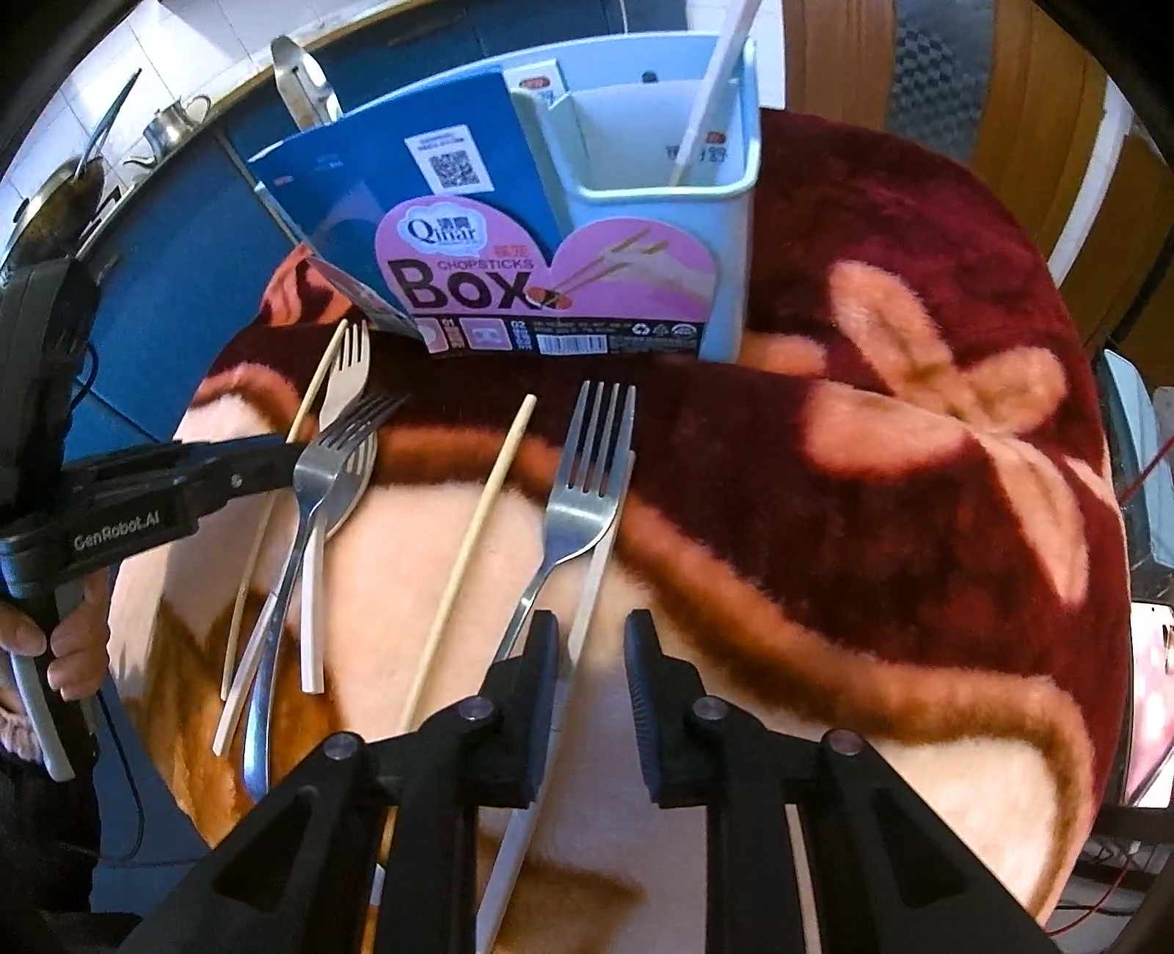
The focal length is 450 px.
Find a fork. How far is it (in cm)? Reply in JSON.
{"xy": [585, 494], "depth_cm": 13.7}
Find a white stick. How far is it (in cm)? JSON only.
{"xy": [511, 853], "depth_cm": 10.2}
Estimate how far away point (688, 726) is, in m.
0.078
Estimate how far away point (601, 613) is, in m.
0.128
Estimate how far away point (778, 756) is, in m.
0.067
